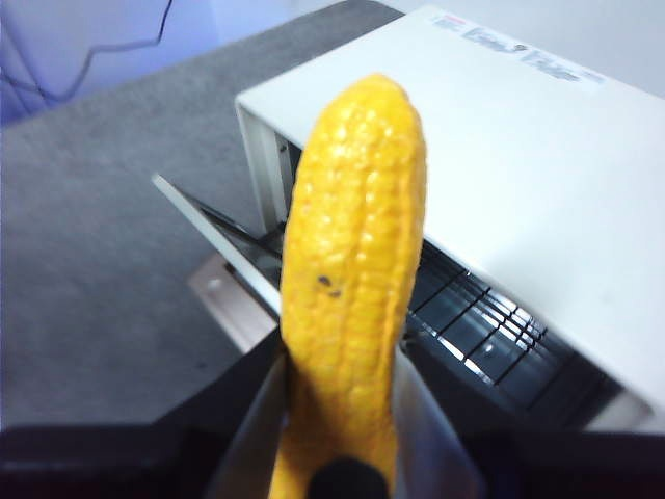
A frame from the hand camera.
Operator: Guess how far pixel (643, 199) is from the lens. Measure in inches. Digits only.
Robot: 9.9
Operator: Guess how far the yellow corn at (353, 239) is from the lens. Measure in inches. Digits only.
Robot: 4.0
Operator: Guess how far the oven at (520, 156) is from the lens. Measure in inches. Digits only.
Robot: 10.9
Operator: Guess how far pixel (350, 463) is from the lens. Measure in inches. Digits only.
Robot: 4.3
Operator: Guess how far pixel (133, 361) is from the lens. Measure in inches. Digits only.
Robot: 16.3
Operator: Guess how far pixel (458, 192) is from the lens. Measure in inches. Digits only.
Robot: 10.1
